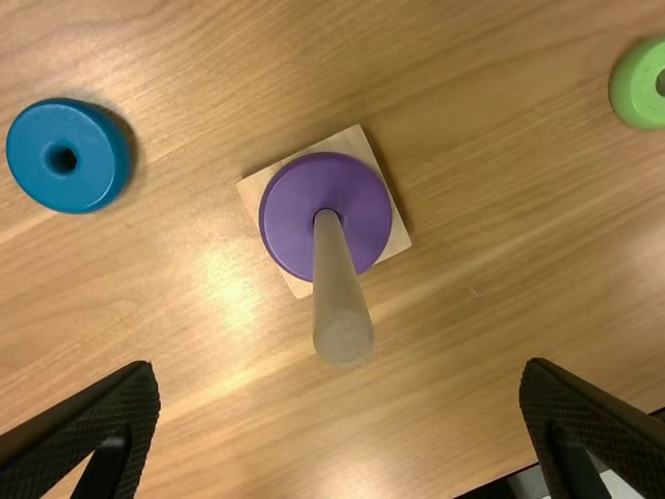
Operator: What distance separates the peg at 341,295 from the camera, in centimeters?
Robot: 12
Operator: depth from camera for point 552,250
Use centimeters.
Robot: 29
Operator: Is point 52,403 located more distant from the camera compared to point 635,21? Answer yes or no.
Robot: yes
